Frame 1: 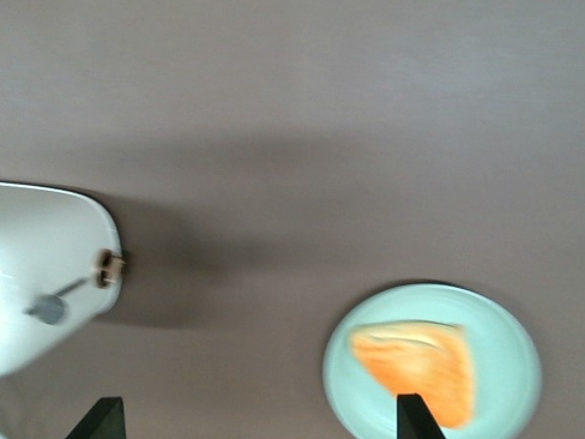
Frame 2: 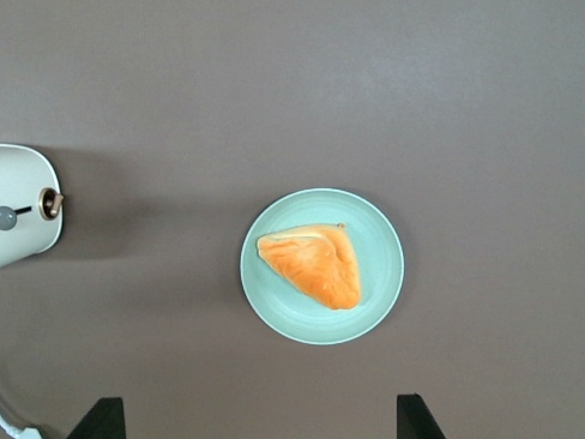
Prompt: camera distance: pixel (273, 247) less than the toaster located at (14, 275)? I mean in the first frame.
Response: no

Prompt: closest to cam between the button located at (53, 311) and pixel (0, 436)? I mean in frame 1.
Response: the button located at (53, 311)

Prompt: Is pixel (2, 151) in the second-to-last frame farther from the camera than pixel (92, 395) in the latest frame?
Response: no

